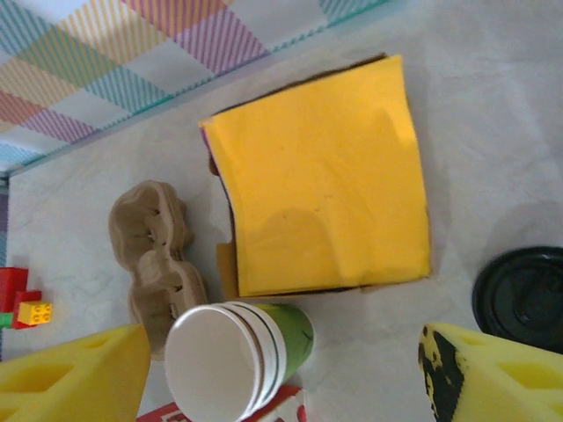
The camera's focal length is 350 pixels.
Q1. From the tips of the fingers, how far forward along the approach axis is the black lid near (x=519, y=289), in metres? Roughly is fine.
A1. 0.14 m in the pointing direction.

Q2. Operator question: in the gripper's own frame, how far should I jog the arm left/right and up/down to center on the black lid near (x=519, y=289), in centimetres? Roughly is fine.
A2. The gripper should go 18 cm to the right and 10 cm down.

